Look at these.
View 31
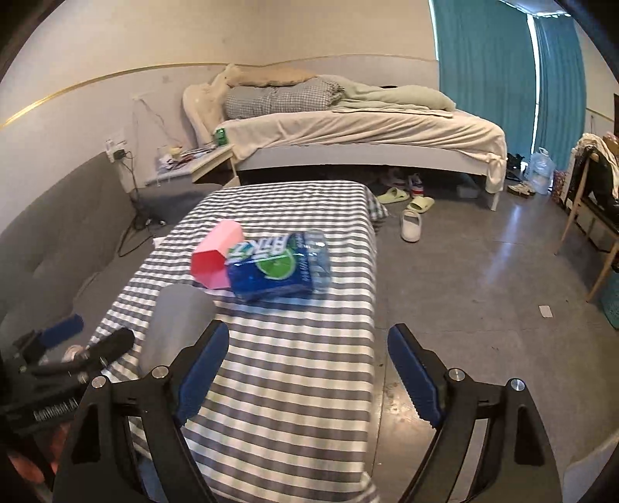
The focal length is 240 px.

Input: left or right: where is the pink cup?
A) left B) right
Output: A)
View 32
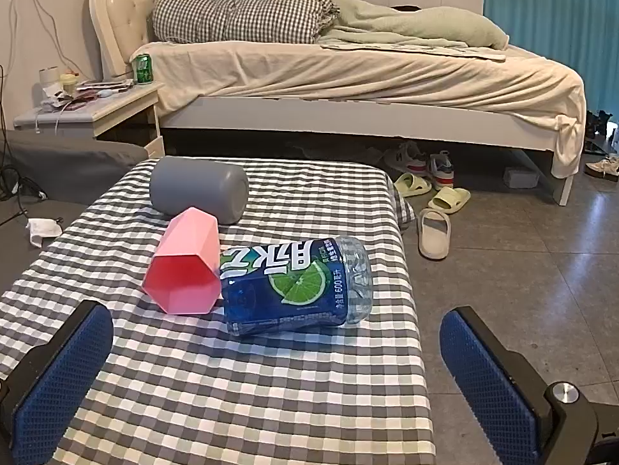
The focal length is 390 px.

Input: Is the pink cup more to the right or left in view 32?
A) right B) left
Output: B)
